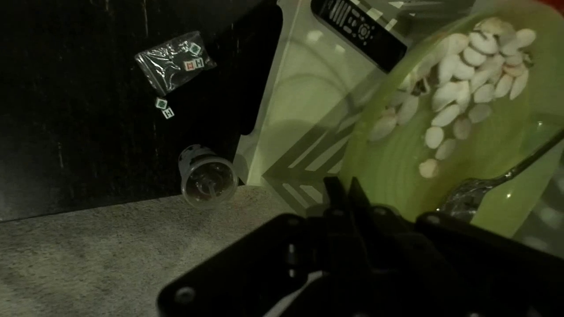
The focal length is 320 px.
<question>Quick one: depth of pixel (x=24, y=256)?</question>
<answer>987mm</answer>
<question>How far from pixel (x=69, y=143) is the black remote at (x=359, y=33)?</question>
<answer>544mm</answer>
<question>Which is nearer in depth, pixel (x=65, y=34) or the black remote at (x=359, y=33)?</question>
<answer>pixel (x=65, y=34)</answer>
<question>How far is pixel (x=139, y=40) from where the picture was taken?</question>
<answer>543mm</answer>
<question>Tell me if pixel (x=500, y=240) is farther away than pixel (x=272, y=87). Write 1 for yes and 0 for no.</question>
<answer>0</answer>
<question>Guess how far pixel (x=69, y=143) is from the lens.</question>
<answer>554mm</answer>
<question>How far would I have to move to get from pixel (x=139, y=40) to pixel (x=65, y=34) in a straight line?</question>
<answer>102mm</answer>
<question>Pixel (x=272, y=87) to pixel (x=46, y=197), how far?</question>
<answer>446mm</answer>
